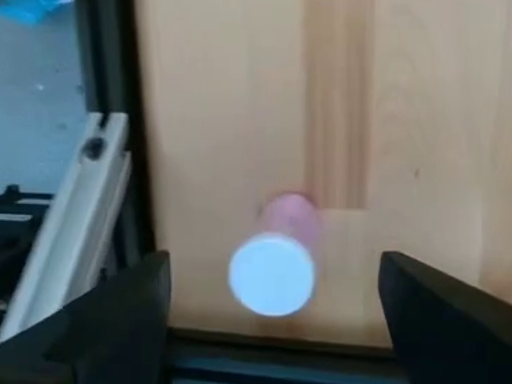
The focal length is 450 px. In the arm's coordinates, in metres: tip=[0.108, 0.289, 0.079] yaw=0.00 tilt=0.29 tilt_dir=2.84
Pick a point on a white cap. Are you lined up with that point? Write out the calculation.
White cap: at (271, 266)
Going straight down, the gripper lands at: (323, 177)
Offset right in the image ~ -0.007 m
Offset up in the image ~ -0.011 m
Image right, in the arm's axes = (cos(yaw), sin(yaw)) = (cos(0.00), sin(0.00)) = (1.000, 0.000)
Image up, in the arm's axes = (-sin(yaw), cos(yaw)) = (0.000, 1.000)
Move = offset right * image right + offset up * image up = -0.007 * (1.000, 0.000) + (-0.011) * (0.000, 1.000) = (-0.007, -0.011) m
Goal = tip + move = (0.108, 0.289) + (-0.007, -0.011) = (0.101, 0.278) m
Distance to move = sqrt((-0.007)**2 + (-0.011)**2) = 0.013 m
Lined up (within 0.02 m)? 0.013 < 0.02, so yes
